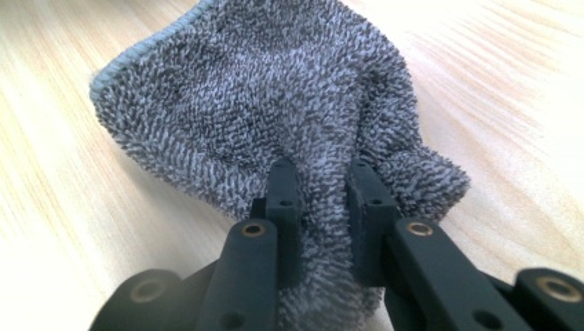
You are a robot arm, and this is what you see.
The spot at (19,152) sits 0.141 m from the camera.
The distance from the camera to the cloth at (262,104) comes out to 0.109 m.
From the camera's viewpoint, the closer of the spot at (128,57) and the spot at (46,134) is the spot at (128,57).
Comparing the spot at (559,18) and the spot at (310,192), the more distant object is the spot at (559,18).
